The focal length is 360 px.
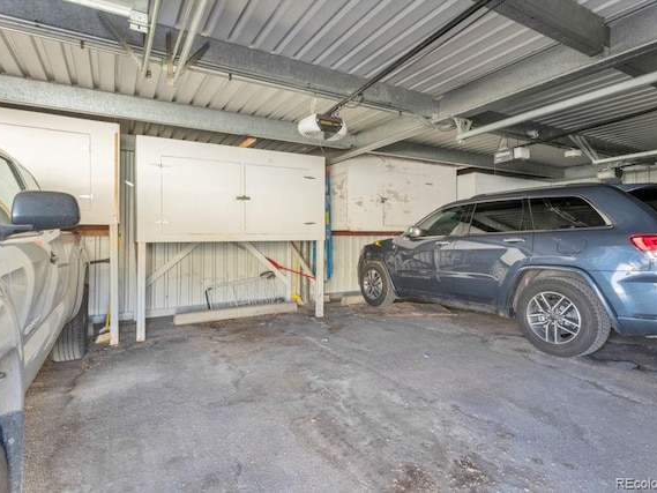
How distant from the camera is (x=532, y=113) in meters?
3.41

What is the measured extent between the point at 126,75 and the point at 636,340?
5.99m

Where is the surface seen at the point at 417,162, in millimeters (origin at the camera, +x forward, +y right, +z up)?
(6842, 1676, 1597)

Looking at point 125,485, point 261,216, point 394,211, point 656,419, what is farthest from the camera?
point 394,211

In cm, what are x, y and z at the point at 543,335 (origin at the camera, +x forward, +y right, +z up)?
(366, 215, -89)

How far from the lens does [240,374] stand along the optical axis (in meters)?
3.09

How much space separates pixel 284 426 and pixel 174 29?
2.95 meters

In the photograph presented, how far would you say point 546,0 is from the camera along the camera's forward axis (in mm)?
2307

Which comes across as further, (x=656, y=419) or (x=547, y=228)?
(x=547, y=228)

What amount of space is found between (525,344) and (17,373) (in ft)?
13.9

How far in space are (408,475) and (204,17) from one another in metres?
3.18

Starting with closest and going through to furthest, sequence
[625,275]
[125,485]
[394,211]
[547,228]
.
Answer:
1. [125,485]
2. [625,275]
3. [547,228]
4. [394,211]

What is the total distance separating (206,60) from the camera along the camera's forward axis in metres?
2.81

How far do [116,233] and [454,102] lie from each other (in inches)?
154

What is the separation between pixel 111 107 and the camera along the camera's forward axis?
370 cm

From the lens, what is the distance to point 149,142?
404 cm

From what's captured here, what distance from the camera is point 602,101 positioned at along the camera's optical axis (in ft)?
13.7

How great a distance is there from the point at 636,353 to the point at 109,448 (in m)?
4.59

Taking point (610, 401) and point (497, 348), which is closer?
point (610, 401)

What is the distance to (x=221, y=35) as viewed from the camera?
9.26ft

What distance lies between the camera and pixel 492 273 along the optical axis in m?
4.01

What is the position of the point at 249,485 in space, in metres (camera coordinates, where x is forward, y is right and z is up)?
(1.73, -0.38, -1.15)
